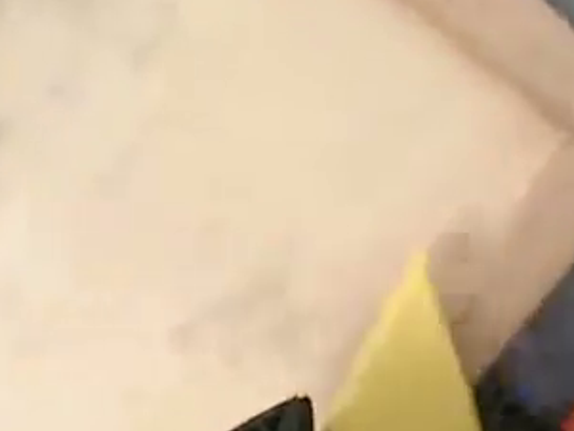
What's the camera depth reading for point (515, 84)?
0.121 m
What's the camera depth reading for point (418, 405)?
0.117 m
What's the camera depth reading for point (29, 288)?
0.134 m
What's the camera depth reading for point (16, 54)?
0.130 m
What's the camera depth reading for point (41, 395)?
0.135 m
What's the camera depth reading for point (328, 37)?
0.125 m
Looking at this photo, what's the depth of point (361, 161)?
0.127 m
